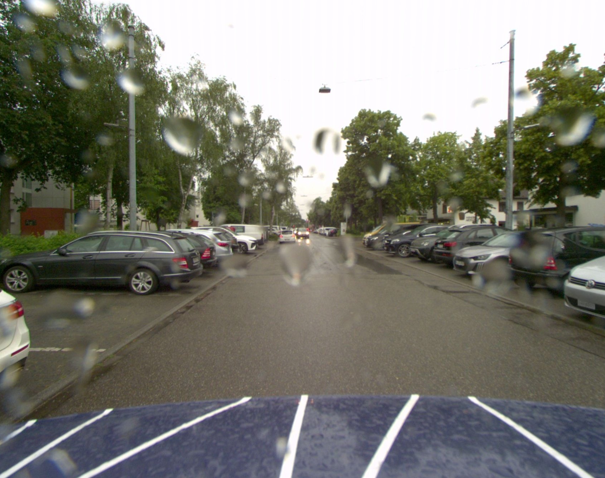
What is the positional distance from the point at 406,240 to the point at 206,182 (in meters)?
22.9

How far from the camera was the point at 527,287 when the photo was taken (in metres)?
7.62

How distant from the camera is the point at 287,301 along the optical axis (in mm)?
7592

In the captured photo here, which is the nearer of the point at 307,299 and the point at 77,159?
the point at 307,299

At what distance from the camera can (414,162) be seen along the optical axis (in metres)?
35.2

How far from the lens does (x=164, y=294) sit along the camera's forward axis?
27.3 feet

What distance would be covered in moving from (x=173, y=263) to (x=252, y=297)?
79.5 inches

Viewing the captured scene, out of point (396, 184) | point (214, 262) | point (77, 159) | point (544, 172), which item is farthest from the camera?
point (396, 184)

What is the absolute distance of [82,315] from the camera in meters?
6.38

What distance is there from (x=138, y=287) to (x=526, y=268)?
9.05 meters

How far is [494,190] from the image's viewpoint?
87.3ft

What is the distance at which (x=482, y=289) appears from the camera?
30.0 ft

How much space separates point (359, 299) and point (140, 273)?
508 centimetres

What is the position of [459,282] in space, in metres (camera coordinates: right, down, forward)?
(4.92, 1.35, 10.24)

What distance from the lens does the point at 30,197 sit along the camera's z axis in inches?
1284

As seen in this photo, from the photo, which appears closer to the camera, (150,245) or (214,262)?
(150,245)

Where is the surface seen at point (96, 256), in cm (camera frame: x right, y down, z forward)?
(-472, 39, 753)

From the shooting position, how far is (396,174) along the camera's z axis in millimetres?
29771

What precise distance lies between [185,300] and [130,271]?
54.5 inches

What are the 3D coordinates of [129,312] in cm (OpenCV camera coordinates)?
(-348, 147, 663)

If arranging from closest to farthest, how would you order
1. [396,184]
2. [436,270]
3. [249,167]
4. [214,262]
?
[214,262] < [436,270] < [396,184] < [249,167]

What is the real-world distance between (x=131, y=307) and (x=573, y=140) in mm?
19493

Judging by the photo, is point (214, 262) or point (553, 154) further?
point (553, 154)
